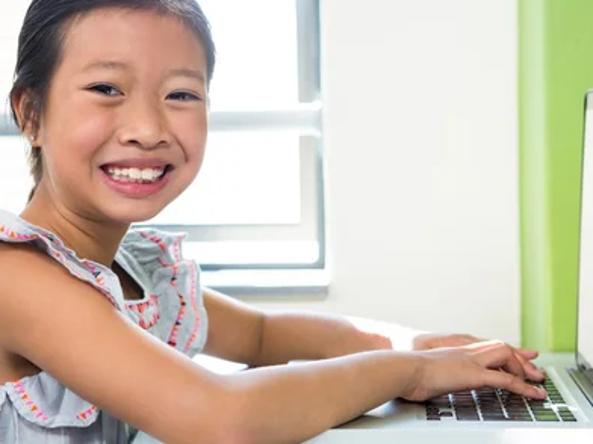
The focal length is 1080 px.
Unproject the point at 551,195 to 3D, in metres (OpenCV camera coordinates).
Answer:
(0.36, -0.04, 1.53)

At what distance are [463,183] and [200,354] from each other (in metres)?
0.65

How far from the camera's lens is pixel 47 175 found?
1.18m

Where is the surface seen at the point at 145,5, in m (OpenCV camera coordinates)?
(-0.15, -0.22, 1.11)

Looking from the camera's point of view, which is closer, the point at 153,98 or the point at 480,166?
the point at 153,98

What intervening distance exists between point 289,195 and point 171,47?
1041mm

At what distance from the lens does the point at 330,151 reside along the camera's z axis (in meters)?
1.83

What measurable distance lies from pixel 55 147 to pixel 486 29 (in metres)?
0.91

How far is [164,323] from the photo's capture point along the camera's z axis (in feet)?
4.13

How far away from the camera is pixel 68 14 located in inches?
43.8

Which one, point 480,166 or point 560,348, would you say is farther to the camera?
point 480,166

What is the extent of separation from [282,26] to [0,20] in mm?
550

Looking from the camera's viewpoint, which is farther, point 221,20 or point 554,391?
point 221,20

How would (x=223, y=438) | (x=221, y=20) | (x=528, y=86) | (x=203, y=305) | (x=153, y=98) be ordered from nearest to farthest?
(x=223, y=438) → (x=153, y=98) → (x=203, y=305) → (x=528, y=86) → (x=221, y=20)

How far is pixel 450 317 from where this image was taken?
6.00ft

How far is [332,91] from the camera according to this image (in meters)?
1.81

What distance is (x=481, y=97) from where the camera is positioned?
1.79 meters

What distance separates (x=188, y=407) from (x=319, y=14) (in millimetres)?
1092

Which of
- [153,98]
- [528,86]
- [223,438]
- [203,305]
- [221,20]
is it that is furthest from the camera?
[221,20]

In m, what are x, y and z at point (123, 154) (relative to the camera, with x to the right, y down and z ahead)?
(-0.18, -0.07, 1.10)

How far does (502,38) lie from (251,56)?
537 mm

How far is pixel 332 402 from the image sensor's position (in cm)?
96

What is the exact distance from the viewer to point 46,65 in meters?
1.13
